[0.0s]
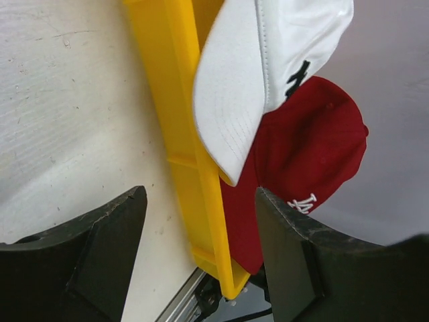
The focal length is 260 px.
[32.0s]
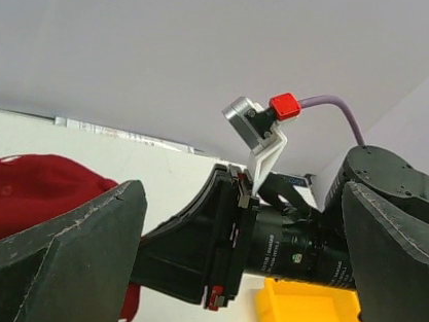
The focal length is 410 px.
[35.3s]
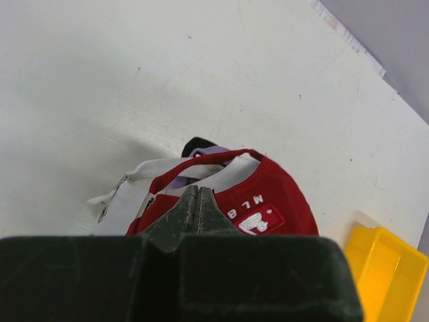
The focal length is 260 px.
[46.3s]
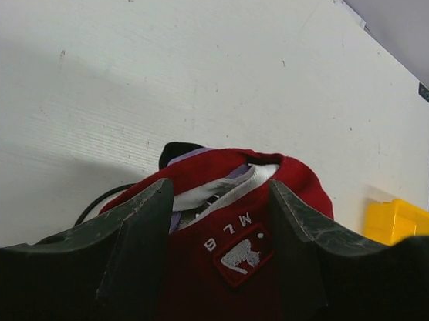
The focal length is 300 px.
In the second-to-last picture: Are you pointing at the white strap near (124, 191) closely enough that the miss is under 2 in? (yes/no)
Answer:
no
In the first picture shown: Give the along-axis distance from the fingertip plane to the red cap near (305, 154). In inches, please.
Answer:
4.3 in
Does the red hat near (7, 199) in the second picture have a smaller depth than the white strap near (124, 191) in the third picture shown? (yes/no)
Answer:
no
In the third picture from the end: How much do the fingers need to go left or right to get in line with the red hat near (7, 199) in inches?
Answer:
left 6.5 in
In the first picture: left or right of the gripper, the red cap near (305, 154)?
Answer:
right
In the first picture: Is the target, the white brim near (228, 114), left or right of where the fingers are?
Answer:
right
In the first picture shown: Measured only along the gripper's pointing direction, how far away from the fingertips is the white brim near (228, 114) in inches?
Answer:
2.5 in
